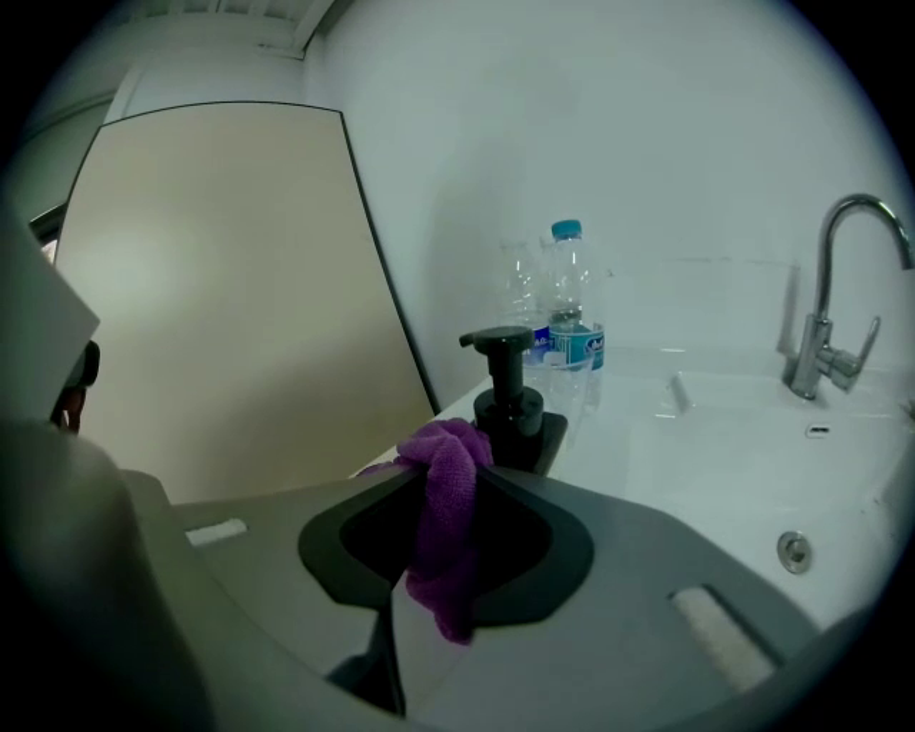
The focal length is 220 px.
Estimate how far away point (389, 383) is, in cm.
56.3
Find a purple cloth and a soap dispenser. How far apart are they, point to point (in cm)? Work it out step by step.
Purple cloth: pixel (452, 448), depth ~ 8.6 cm
Soap dispenser: pixel (525, 435), depth ~ 12.8 cm
Difference in the image plane ~ 4.6 cm
Depth difference = 12.8 - 8.6 = 4.2 cm
Straight-line distance = sqrt(difference in the image plane**2 + depth difference**2) = sqrt(4.6**2 + 4.2**2) = 6.2 cm
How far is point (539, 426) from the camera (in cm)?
13.3
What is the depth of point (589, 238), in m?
0.286
